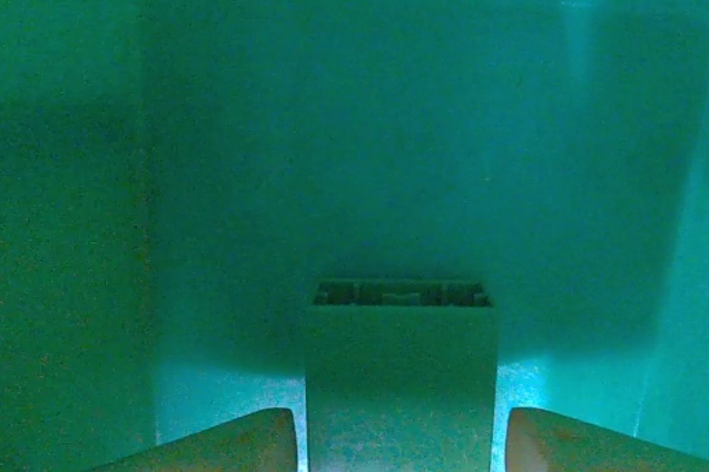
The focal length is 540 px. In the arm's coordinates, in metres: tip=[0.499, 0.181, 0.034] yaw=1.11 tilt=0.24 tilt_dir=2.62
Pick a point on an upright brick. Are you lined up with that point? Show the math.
Upright brick: pixel (398, 381)
Going straight down, the gripper lands at: (401, 435)
Error right in the picture ≈ 0.000 m
Error up in the picture ≈ 0.012 m
Picture right, in the arm's axes = (cos(yaw), sin(yaw)) = (cos(1.11), sin(1.11)) = (0.445, 0.896)
Picture up, in the arm's axes = (-sin(yaw), cos(yaw)) = (-0.896, 0.445)
Move = error right × picture right + error up × picture up = 0.000 × (0.445, 0.896) + 0.012 × (-0.896, 0.445) = (-0.011, 0.005) m
New position = tip + move = (0.499, 0.181) + (-0.011, 0.005) = (0.488, 0.186) m
Distance to move = √((-0.011)² + 0.005²) = 0.012 m
Lined up (within 0.02 m)? 0.012 < 0.02, so yes
